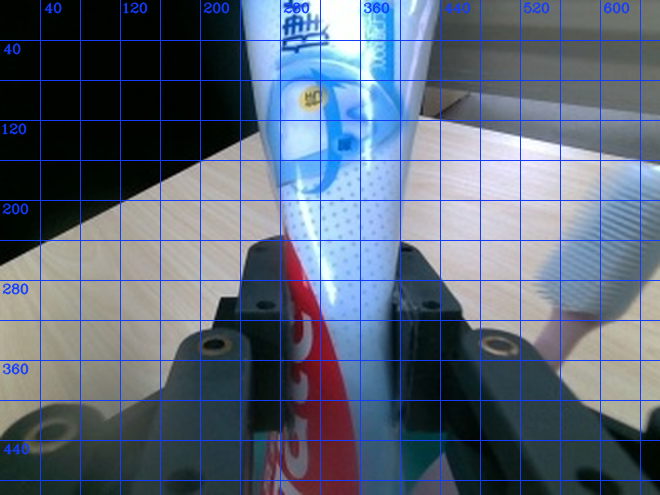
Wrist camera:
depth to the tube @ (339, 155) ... 3 inches
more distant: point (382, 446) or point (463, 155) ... point (463, 155)
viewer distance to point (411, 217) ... 14 inches
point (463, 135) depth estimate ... 17 inches
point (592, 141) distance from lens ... 51 inches
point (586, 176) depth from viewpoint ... 14 inches
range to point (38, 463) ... 2 inches
